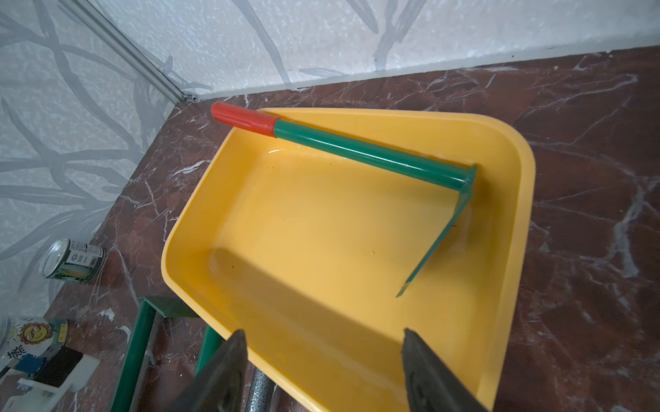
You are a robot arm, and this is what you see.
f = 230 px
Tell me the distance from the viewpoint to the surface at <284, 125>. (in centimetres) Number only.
29

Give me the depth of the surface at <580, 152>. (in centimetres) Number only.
22

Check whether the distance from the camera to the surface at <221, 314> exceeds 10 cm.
yes

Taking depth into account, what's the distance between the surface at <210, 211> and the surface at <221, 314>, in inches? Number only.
6

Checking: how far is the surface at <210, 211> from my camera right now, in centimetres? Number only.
34

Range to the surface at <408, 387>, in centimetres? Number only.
9

